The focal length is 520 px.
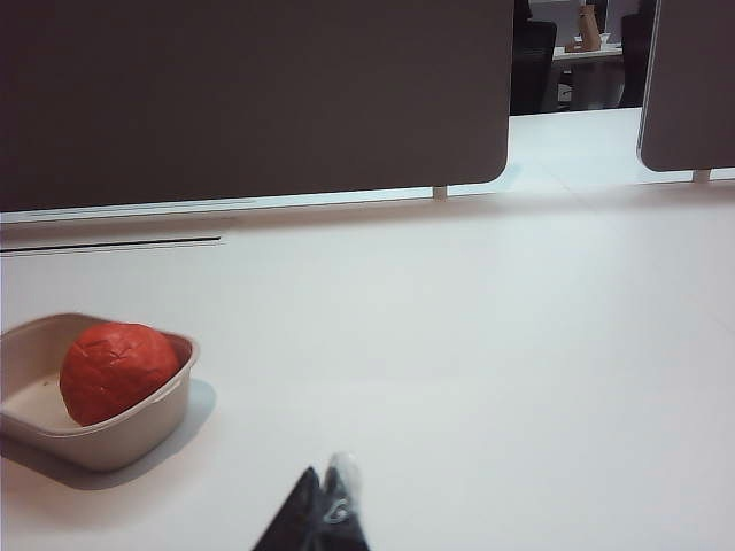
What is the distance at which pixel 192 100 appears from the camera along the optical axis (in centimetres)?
75.9

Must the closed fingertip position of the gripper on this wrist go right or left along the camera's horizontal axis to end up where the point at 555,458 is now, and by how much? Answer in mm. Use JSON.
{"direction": "right", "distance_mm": 121}

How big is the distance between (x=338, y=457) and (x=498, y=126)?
0.587m

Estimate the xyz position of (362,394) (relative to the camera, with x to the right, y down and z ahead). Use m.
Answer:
(-0.009, 0.092, 0.397)

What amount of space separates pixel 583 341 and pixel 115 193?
729mm

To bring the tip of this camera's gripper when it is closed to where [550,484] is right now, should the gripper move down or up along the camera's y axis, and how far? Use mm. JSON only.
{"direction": "down", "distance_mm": 87}

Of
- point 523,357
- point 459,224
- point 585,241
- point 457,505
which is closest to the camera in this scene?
point 457,505

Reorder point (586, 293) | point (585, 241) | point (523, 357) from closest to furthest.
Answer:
point (523, 357)
point (586, 293)
point (585, 241)

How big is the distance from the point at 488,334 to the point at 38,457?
1.160 feet

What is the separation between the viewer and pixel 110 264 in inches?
26.48

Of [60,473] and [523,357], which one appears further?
[523,357]

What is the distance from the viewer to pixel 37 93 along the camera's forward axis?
0.757 m

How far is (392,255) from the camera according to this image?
637 mm

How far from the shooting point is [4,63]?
737mm

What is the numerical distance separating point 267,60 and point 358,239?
0.935ft

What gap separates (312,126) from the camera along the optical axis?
775 millimetres

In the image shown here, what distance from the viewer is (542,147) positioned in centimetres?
111.0

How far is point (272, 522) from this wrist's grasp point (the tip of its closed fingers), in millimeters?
193

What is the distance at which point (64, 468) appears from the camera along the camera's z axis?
345 mm

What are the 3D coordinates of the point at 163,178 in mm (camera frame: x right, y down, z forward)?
(-329, -149, 819)

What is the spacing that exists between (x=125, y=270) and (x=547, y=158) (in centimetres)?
77.8

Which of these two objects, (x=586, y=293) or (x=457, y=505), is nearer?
(x=457, y=505)

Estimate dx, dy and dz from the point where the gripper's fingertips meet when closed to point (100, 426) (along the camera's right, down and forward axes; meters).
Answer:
(-0.152, 0.052, 0.212)

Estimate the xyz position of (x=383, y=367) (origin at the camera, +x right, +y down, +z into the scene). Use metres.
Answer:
(0.007, 0.077, 0.426)

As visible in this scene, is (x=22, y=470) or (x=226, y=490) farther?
(x=22, y=470)

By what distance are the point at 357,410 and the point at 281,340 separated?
0.411ft

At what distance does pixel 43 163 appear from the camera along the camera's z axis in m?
0.810
